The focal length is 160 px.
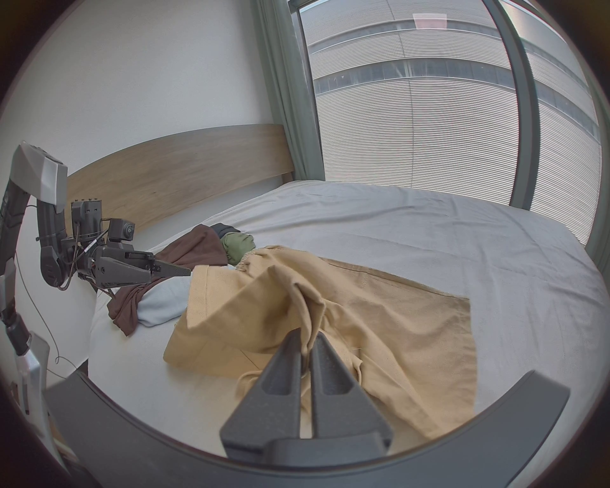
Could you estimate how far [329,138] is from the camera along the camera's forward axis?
3.456 ft

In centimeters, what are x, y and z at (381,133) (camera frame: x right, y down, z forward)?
(47.8, -69.1, 84.6)

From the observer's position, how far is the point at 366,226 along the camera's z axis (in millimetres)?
480

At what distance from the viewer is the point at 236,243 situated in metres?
0.432

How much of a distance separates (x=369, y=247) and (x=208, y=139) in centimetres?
98.3

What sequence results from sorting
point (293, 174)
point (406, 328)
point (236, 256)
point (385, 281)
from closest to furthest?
point (406, 328) → point (385, 281) → point (236, 256) → point (293, 174)

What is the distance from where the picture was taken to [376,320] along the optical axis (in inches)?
8.12

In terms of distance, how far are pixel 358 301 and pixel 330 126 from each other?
1207 mm

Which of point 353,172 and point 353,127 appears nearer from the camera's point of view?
point 353,127

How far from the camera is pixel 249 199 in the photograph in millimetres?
1035

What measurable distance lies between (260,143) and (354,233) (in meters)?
0.969

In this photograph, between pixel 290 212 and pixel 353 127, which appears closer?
pixel 290 212

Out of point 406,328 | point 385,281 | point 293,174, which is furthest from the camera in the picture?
point 293,174

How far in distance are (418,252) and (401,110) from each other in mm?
930

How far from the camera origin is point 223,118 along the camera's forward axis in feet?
2.644

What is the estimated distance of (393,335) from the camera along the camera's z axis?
0.184 meters

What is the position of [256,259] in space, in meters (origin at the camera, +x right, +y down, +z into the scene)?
(-0.099, 0.030, 0.326)

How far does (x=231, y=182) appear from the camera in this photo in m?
0.906

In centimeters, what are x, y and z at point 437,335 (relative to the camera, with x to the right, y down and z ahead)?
(18.5, 12.7, 17.1)

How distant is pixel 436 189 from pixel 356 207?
65.3 centimetres

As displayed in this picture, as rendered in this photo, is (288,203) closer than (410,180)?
Yes

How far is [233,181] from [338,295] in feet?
3.108

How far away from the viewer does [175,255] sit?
1.305 ft
